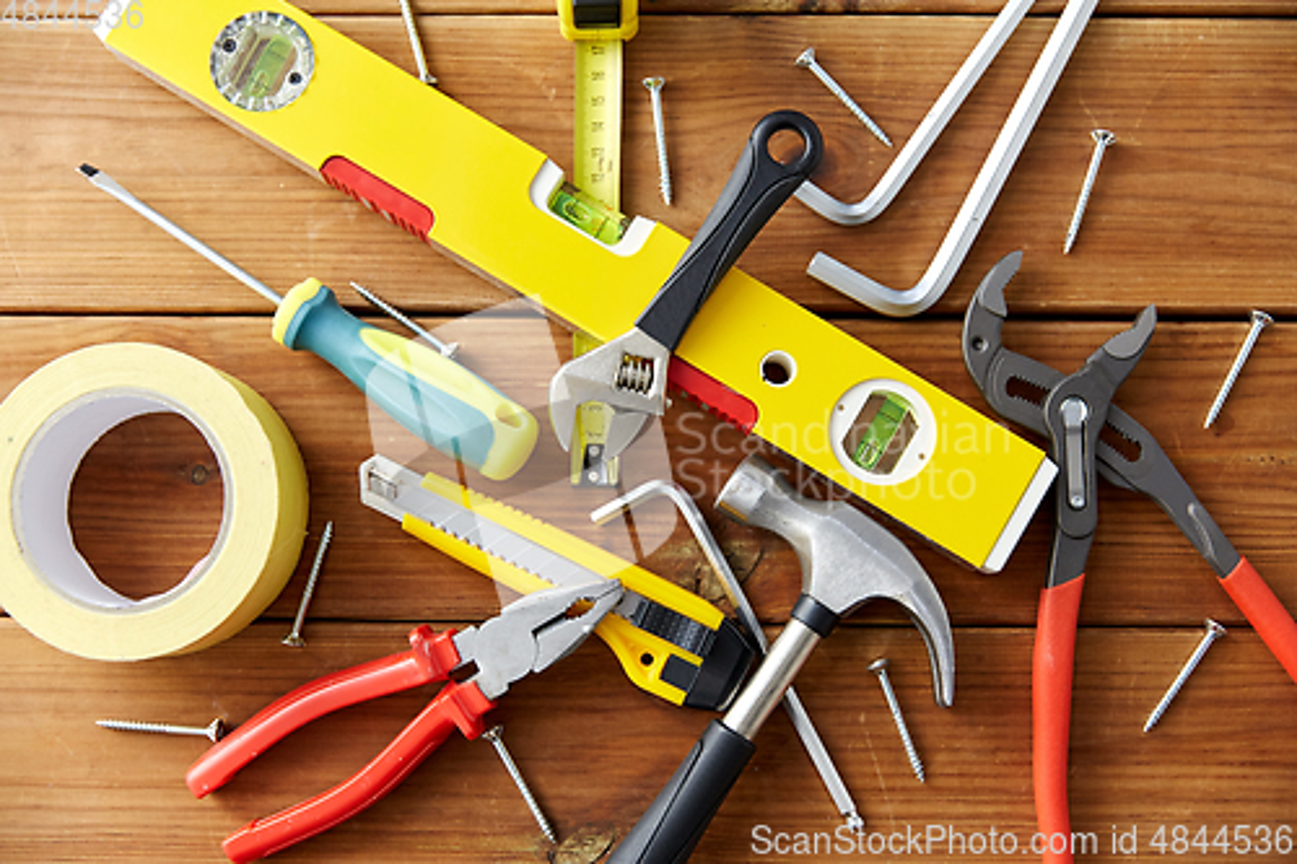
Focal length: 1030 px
The claw hammer at column 823, row 603 and the red plastic grip at column 325, row 701 are 18.7 centimeters apart.
The camera's distance to the yellow utility knife at column 553, row 556 comes out to 37.9 centimeters.
The z-distance from the camera to the tape roll inner core at column 58, row 489 is 38.9 centimeters.
The l-shaped hex wrench at column 748, row 624 is at a depth of 40.3 centimeters.
The camera is separated from the screwdriver with blue and yellow handle at column 382, row 364 by 37.8 centimeters.
Going straight from the point at column 333, row 566 to the l-shaped hex wrench at column 748, row 624 covers 16.6 centimeters.
